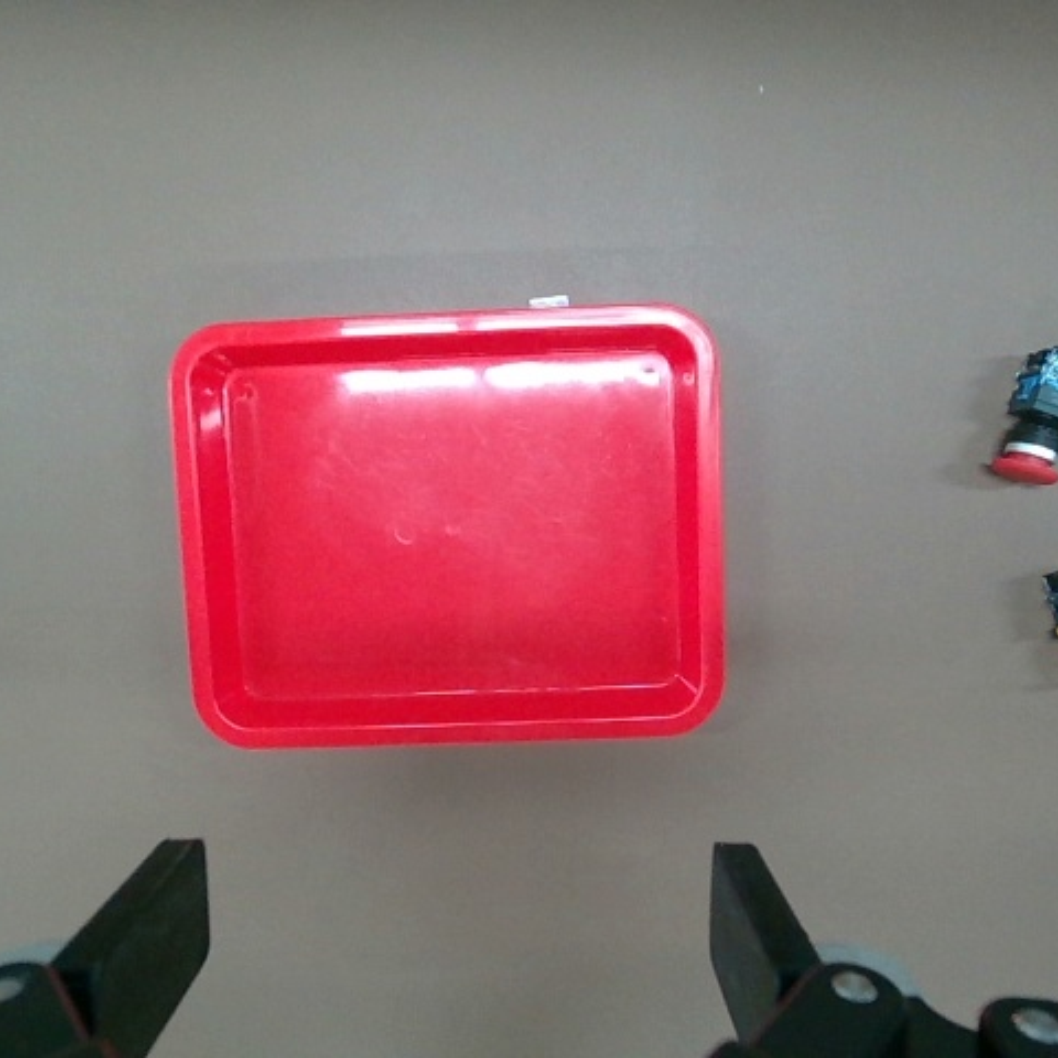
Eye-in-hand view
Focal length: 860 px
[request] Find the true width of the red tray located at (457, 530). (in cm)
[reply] Roughly 33.6 cm
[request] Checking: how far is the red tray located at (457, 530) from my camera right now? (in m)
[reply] Roughly 0.562 m
